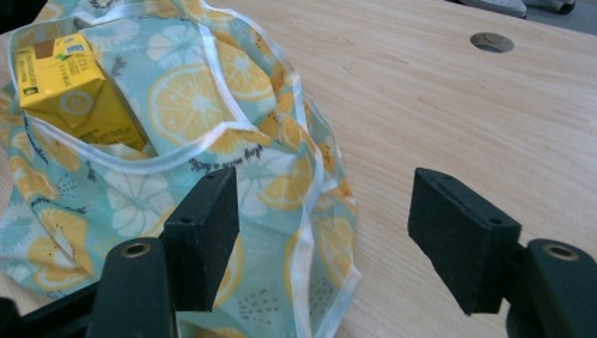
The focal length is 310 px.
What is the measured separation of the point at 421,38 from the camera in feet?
1.255

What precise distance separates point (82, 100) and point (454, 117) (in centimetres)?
29.2

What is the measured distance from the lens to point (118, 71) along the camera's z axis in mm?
171

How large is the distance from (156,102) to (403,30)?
346 millimetres

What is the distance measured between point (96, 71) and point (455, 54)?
36.3 cm

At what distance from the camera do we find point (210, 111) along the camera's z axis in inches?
6.67

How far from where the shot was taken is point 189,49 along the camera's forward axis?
182mm

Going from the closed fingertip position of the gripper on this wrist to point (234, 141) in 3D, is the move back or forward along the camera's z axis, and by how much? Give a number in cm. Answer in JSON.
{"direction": "forward", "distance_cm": 4.0}

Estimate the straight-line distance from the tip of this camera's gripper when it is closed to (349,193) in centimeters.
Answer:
12.6

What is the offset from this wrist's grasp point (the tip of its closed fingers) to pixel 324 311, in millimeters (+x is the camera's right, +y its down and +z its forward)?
(6, 74, 60)

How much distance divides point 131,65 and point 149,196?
0.250 feet

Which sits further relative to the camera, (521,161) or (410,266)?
(521,161)

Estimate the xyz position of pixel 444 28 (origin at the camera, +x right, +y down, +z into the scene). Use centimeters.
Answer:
(19.1, -18.3, 39.8)

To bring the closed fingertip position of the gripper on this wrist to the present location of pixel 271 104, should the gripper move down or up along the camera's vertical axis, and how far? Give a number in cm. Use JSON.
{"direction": "up", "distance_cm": 4.6}

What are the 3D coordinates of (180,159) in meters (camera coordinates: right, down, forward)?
(-0.060, -0.005, 0.158)

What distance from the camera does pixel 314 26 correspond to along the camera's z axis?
0.413m

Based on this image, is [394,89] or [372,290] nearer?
[372,290]

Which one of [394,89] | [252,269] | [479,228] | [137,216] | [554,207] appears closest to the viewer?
[479,228]

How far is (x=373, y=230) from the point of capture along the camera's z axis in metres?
0.218

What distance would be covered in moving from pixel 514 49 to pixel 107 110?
1.394 ft

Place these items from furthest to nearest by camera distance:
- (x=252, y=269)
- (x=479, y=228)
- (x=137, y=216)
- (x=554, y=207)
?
(x=554, y=207) > (x=137, y=216) > (x=252, y=269) > (x=479, y=228)

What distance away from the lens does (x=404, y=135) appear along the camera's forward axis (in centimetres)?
27.6

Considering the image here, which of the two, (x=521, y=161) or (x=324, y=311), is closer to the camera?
(x=324, y=311)

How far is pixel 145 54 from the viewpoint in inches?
7.02

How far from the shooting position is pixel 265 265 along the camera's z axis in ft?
0.464

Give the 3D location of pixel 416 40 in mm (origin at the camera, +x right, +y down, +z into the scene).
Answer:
(148, -161, 381)

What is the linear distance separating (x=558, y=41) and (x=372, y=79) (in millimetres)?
246
